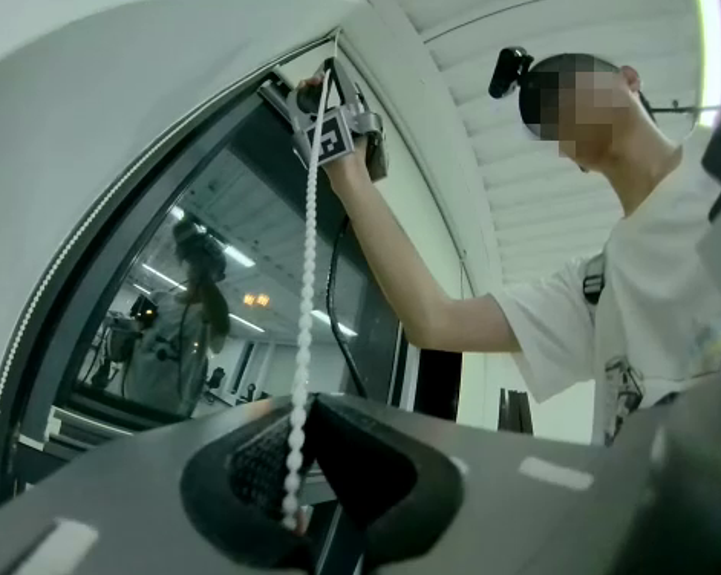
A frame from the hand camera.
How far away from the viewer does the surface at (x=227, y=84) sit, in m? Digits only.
0.283
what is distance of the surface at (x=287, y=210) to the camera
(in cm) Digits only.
42.7
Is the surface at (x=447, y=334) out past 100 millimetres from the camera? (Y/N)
Y
